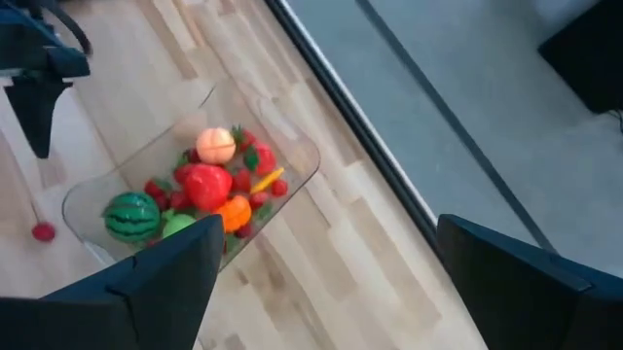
Need the camera-distance difference: point [518, 148] minus point [337, 302].
=> 140.5 cm
How far does point [16, 264] lie from the point of view of this shot?
=> 37.0 cm
From where the camera sits, does point [45, 178] lie nearer than point [333, 142]? (Y/N)
=> Y
Estimate the distance from the camera to point [184, 75].
=> 50.7 cm
How far back from the lens is point [319, 136]?
=> 53.5 cm
